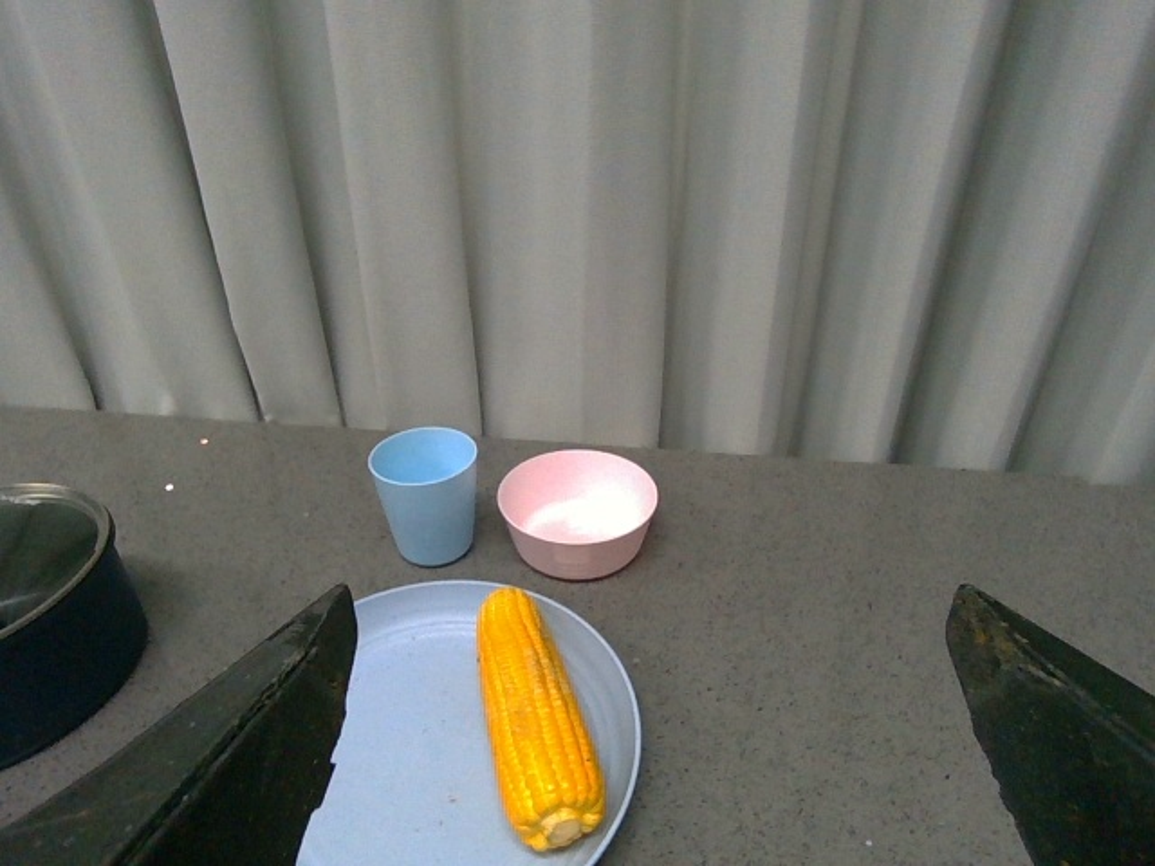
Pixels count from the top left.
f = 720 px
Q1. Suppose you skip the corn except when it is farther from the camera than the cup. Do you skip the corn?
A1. Yes

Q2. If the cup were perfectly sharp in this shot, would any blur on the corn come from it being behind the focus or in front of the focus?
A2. In front of the focus

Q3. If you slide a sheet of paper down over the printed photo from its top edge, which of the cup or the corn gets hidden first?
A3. The cup

